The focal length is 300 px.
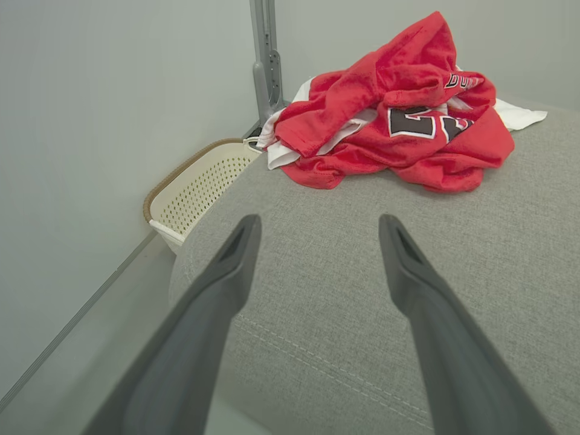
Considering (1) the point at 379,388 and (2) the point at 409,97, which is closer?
(1) the point at 379,388

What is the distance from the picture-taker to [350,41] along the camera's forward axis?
2.493 ft

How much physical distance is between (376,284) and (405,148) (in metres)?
0.127

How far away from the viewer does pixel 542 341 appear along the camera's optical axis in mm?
191

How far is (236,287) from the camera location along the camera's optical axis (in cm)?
8.0

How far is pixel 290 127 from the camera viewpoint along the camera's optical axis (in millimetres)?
323

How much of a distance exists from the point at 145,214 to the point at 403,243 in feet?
1.823

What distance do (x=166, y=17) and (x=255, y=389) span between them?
583 mm

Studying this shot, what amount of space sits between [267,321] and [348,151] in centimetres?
17.5

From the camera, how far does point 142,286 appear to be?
2.024ft

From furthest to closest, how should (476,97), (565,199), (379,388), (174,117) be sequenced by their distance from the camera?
(174,117) > (476,97) > (565,199) > (379,388)

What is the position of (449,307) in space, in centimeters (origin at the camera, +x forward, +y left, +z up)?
(6.7, -3.7, -2.1)

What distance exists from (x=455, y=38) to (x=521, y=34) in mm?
131

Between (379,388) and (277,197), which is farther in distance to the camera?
(277,197)

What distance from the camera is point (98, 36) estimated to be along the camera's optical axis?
413 mm

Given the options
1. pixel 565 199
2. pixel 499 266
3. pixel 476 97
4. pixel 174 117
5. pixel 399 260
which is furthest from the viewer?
pixel 174 117

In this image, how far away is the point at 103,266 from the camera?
0.538 metres

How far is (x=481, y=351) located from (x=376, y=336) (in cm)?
16.7

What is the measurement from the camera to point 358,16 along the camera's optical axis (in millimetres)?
710

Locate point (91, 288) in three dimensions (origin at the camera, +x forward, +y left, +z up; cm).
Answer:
(52.9, 34.5, -12.3)

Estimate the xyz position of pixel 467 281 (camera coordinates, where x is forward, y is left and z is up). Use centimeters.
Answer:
(22.0, -13.9, -5.0)

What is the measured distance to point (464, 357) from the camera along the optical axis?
57mm

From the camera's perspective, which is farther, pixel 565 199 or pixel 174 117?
pixel 174 117
